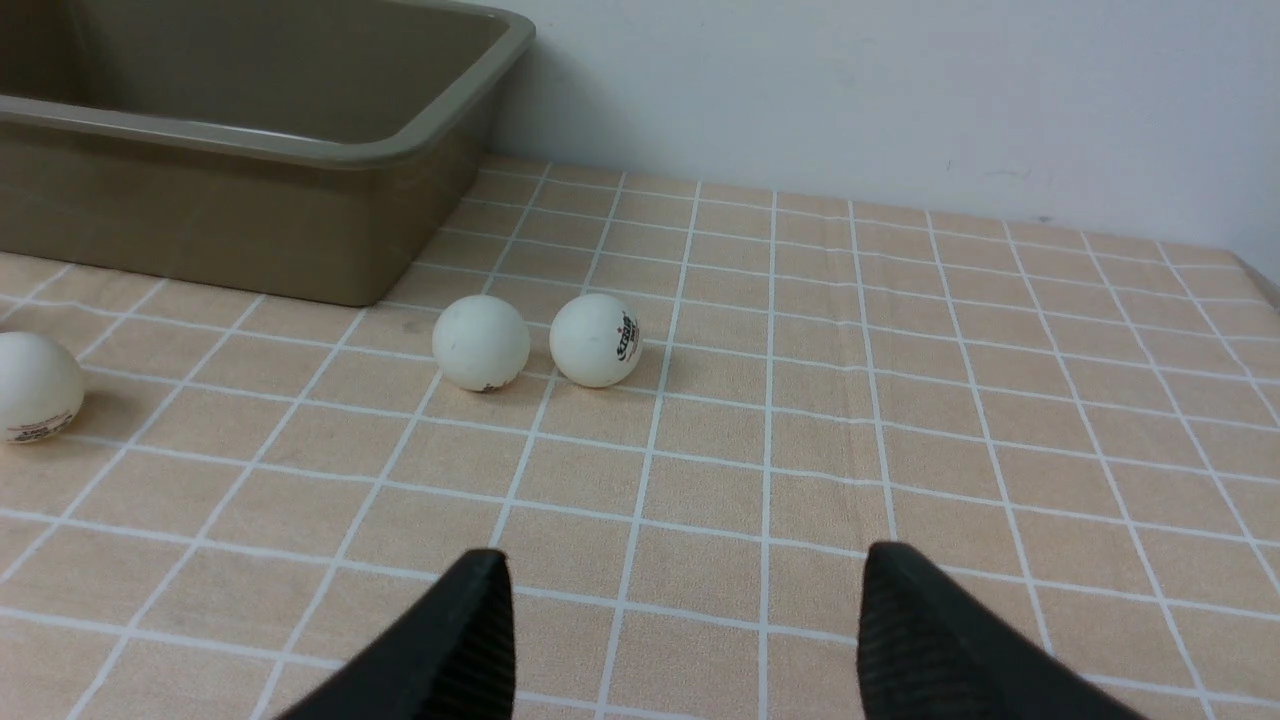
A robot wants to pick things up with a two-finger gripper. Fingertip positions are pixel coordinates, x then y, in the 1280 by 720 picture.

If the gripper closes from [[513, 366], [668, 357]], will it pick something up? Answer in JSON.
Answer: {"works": false, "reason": "blocked"}

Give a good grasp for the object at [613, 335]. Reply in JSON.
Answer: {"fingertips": [[555, 405], [661, 349]]}

